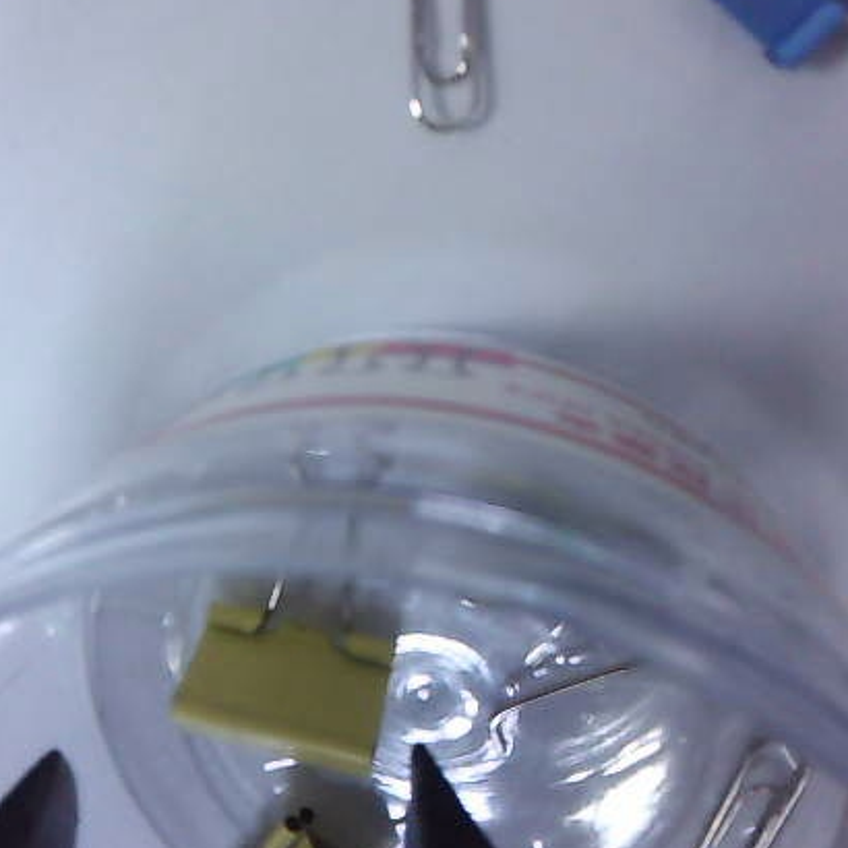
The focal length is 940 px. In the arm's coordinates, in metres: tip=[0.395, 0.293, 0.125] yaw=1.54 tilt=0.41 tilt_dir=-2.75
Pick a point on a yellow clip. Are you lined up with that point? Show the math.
Yellow clip: pixel (284, 685)
Where the gripper would land: (282, 690)
Offset right in the picture ≈ 0.000 m
Offset up in the picture ≈ -0.001 m
Picture right, in the arm's axes = (cos(yaw), sin(yaw)) = (cos(1.54), sin(1.54)) = (0.031, 1.000)
Picture up, in the arm's axes = (-sin(yaw), cos(yaw)) = (-1.000, 0.031)
Move = offset right · picture right + offset up · picture up = 0.000 · (0.031, 1.000) + (-0.001) · (-1.000, 0.031) = (0.001, 0.000) m
New position = tip + move = (0.395, 0.293) + (0.001, 0.000) = (0.396, 0.293) m
Length of the move = √(0.001² + 0.000²) = 0.001 m
Lined up (within 0.02 m)? 0.001 < 0.02, so yes
